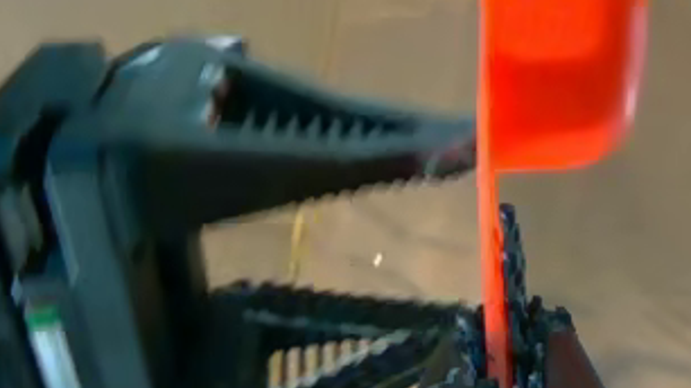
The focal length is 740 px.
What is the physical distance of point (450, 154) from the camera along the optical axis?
16.2 centimetres

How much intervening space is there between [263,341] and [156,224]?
0.078 metres

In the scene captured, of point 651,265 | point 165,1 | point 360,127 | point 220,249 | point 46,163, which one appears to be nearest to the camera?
point 46,163

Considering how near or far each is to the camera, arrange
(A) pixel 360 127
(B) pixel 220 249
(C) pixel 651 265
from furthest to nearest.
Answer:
1. (B) pixel 220 249
2. (C) pixel 651 265
3. (A) pixel 360 127

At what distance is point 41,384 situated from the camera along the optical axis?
0.530 feet

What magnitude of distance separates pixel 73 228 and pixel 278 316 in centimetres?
8.3

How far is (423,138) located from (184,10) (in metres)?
0.748

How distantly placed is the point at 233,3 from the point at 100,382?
0.762m

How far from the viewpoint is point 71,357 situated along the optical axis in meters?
0.157

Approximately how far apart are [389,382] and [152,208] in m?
0.077

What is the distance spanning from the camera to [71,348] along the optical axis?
15.6 cm

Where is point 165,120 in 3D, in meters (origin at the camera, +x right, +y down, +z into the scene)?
(-0.033, -0.014, 0.147)

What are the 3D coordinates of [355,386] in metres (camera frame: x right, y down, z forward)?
(0.004, 0.047, 0.187)

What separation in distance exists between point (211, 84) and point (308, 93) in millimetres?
22

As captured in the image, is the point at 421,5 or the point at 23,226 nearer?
the point at 23,226

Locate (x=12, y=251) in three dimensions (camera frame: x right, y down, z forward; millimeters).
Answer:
(-59, 10, 148)

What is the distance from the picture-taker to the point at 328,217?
849mm

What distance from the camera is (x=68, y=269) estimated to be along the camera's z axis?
0.485 ft

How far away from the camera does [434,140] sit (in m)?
0.163

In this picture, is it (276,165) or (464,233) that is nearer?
(276,165)

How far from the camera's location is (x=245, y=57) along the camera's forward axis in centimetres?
18.4

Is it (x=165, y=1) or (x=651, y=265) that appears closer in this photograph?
(x=651, y=265)

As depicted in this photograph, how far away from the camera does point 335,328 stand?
0.690 feet
